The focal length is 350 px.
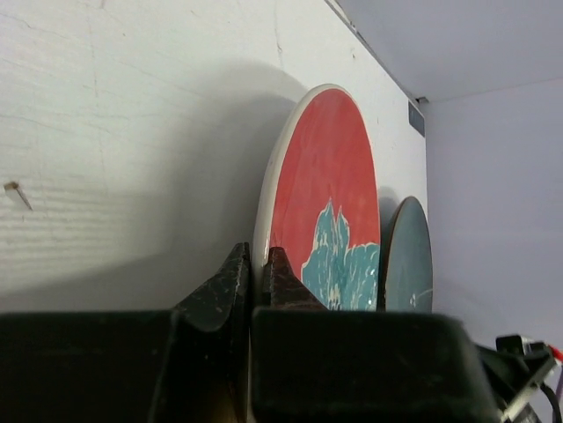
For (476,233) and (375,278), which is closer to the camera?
(375,278)

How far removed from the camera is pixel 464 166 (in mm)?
608

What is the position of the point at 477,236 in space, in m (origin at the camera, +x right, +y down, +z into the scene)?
(0.352, 0.038, 0.595)

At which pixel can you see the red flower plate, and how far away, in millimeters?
[326,176], 219 millimeters

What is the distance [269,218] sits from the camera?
0.119m

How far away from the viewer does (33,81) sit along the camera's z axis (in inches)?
4.11

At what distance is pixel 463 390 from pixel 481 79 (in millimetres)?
635

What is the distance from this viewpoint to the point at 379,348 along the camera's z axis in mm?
32

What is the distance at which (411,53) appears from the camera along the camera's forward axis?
459mm

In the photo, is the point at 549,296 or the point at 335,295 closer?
the point at 335,295

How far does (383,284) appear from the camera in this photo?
0.310m

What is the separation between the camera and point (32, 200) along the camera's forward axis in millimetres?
103

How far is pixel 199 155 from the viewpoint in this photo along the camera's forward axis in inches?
6.28

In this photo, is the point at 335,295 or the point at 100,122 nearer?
the point at 100,122

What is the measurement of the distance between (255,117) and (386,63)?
1.216ft

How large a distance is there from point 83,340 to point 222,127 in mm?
151

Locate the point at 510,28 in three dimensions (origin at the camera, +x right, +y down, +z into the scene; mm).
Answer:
(275, -217, 399)

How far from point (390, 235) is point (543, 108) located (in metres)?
0.429
